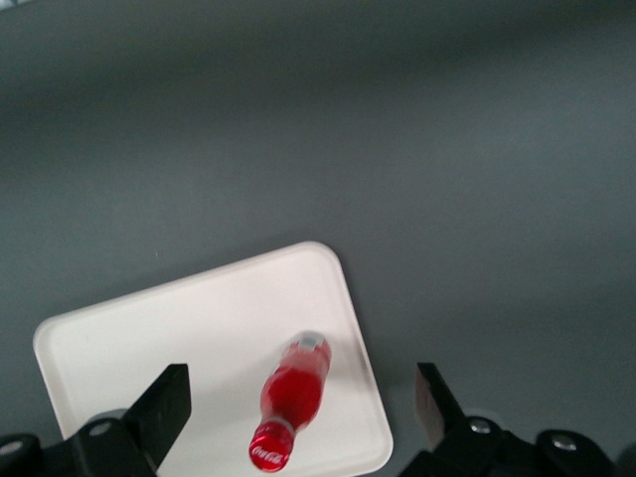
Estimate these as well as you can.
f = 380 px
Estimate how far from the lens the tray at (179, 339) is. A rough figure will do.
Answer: 439 millimetres
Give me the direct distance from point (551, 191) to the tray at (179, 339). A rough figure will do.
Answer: 439 millimetres
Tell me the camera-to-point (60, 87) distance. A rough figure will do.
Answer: 434 millimetres
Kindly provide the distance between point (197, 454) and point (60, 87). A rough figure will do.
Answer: 454 millimetres
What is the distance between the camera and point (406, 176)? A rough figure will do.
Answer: 411 millimetres
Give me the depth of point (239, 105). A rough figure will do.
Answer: 420 millimetres
